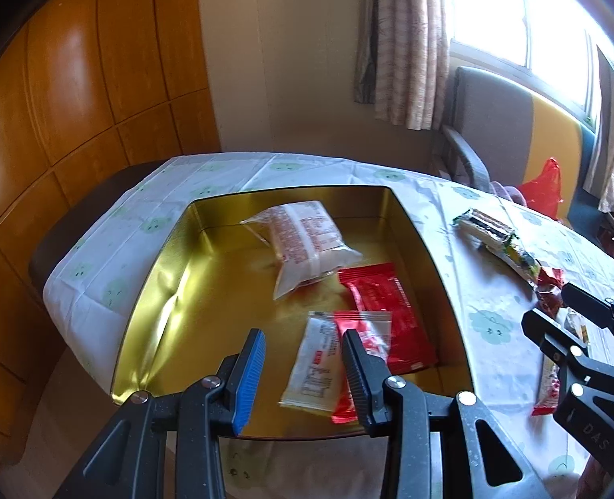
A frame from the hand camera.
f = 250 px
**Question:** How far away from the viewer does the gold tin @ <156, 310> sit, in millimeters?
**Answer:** Roughly 220 mm.

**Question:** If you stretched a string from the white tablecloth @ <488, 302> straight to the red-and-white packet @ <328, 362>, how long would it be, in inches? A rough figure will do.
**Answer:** Around 8 in.

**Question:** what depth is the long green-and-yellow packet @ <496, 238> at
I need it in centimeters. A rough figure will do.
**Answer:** Its depth is about 27 cm.

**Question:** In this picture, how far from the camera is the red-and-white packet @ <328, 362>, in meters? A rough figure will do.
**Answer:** I'd say 0.18 m.

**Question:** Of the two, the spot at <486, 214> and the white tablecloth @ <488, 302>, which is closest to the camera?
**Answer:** I'd say the white tablecloth @ <488, 302>.

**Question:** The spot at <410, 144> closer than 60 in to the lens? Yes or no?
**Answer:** Yes

